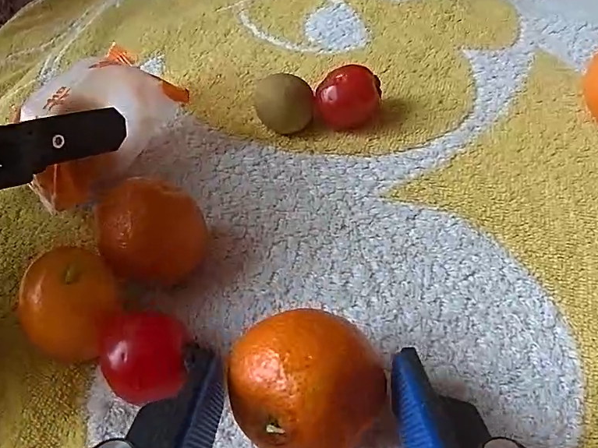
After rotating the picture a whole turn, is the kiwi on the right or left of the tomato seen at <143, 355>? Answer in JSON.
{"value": "right"}
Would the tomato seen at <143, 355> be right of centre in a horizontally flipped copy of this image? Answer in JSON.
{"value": "yes"}
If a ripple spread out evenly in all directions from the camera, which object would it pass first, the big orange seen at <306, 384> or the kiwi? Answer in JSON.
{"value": "the big orange"}
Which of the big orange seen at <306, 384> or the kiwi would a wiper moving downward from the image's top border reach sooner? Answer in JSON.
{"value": "the kiwi"}
